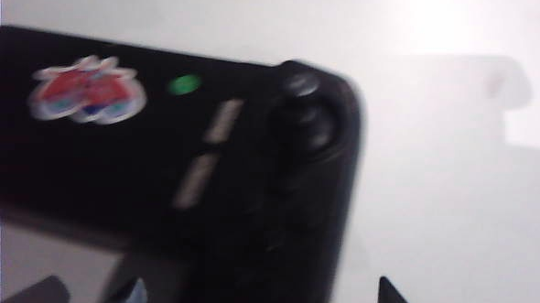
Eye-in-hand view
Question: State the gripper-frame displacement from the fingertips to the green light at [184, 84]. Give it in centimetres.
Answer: 3.9 cm to the left, 0.6 cm up, 8.8 cm forward

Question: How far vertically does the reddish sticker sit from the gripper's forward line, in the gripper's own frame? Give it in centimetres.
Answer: 0.3 cm up

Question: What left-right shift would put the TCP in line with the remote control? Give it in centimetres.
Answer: 2.2 cm to the left

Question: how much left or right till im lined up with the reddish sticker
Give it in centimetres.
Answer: 7.8 cm to the left

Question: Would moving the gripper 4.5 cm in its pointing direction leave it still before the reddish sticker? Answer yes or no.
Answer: yes

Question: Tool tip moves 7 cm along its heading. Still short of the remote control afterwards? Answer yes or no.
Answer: no

